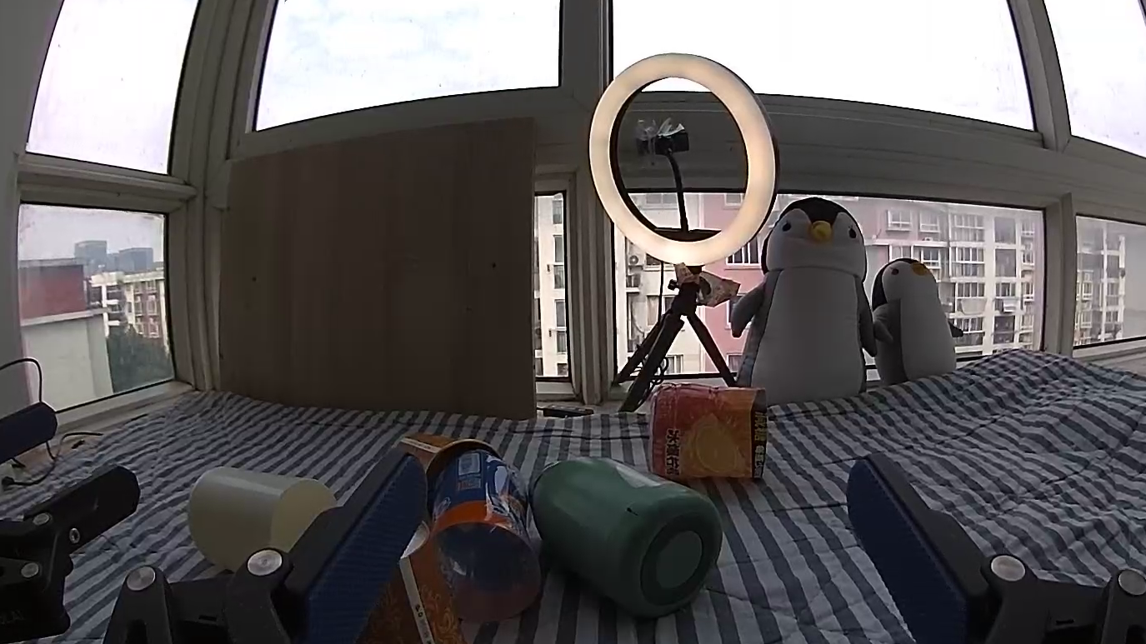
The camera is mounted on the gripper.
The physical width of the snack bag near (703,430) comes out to 9.3 cm.
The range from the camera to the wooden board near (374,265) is 64.8 cm.
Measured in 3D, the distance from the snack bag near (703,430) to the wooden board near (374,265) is 50.8 cm.
